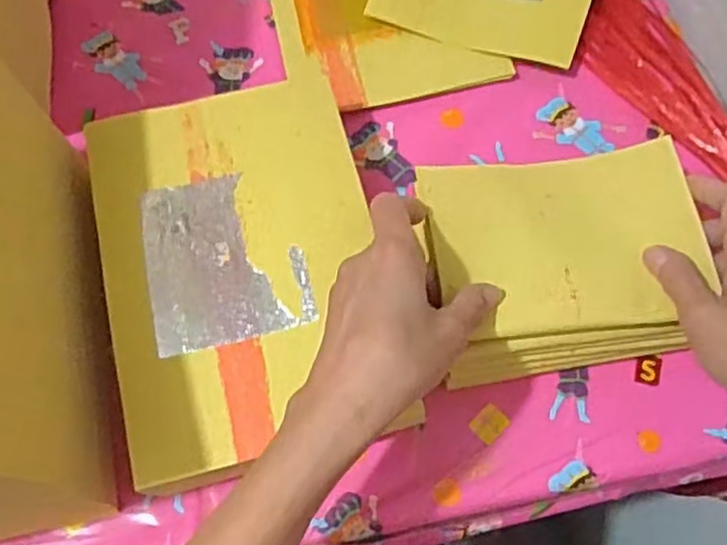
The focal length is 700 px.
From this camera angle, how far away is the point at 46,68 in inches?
20.22

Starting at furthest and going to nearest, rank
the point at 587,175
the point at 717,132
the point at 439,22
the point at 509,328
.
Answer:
the point at 439,22 → the point at 717,132 → the point at 587,175 → the point at 509,328

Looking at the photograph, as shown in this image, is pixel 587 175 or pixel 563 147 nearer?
pixel 587 175

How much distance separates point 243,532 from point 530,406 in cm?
21.2

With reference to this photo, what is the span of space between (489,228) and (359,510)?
0.600 feet

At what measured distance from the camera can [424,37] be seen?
1.724ft

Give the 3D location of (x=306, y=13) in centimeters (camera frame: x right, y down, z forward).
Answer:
(-4.4, -19.8, 54.0)

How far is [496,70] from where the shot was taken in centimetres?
51.3

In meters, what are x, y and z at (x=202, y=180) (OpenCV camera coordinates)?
(-0.099, -0.057, 0.436)

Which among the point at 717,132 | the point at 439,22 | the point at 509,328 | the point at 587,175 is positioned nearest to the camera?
the point at 509,328

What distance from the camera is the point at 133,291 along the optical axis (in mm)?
409

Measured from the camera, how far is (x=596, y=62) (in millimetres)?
519

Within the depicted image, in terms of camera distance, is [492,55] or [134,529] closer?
[134,529]

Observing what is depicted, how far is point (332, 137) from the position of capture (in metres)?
0.441

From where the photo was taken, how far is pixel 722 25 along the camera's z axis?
505 millimetres

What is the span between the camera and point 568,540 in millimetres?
1133

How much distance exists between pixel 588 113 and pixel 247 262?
0.272 meters

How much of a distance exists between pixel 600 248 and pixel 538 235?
0.036m

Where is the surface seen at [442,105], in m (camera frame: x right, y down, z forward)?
(0.058, -0.121, 0.508)

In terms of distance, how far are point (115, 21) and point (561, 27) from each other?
336mm

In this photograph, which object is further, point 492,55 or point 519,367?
point 492,55

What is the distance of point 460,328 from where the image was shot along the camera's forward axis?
1.109 feet

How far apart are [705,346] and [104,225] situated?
0.337m
